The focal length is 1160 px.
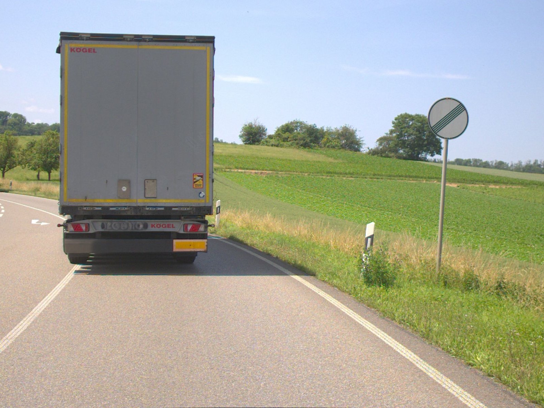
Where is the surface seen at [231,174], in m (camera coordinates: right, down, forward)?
(-0.66, -0.48, 18.93)

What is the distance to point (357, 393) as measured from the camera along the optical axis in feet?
28.5

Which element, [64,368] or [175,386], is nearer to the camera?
[175,386]

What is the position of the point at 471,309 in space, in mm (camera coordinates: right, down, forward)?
(2312, 1215, 13543)

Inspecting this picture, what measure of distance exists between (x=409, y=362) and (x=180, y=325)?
3160mm

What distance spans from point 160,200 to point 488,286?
5605 mm

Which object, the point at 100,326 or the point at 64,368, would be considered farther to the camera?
the point at 100,326

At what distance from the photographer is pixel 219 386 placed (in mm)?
8900

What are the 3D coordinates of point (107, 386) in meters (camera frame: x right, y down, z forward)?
(-1.24, 1.38, 8.82)

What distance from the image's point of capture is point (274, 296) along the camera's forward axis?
15998 millimetres

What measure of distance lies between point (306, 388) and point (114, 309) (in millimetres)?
5681

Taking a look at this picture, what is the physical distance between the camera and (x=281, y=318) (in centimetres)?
1333

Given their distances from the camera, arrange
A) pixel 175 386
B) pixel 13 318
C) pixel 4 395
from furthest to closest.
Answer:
pixel 13 318 > pixel 175 386 > pixel 4 395

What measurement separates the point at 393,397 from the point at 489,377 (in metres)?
1.40

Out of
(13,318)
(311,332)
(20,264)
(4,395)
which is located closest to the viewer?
(4,395)

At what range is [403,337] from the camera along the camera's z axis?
11.9m

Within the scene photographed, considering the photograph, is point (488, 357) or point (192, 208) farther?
point (192, 208)

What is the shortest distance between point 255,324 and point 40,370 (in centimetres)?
378

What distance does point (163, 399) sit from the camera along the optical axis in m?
8.25

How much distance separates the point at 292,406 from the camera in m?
8.16

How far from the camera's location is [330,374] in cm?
947

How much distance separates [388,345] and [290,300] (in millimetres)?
4306

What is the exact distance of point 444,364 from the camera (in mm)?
10157
